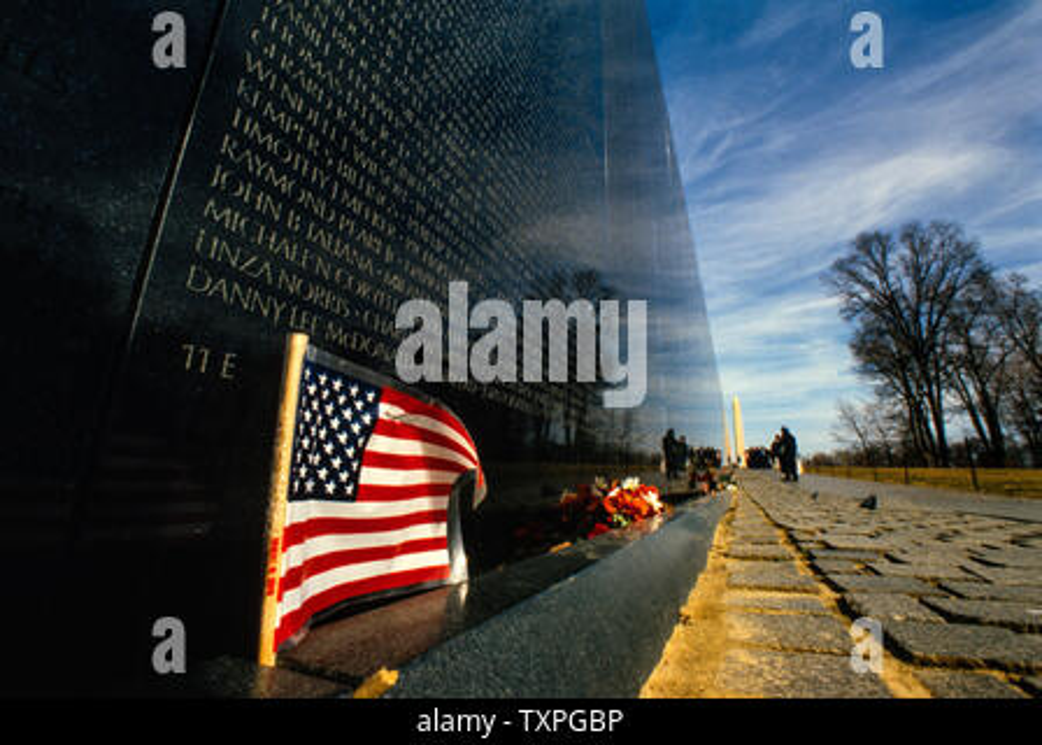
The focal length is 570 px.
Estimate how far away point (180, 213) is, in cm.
30.9
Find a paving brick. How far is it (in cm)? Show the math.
Position in the image: (796, 676)
Endpoints: (722, 669), (885, 685)
Size in the image = sqrt((885 - 722)^2 + (685 - 669)^2) = 164 px
True size ≈ 10.0 cm
Distance = focal length * true size / size in the image = 570 * 10.0 / 164 = 34.8 cm
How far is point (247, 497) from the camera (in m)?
0.243
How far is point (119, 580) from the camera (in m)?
0.262
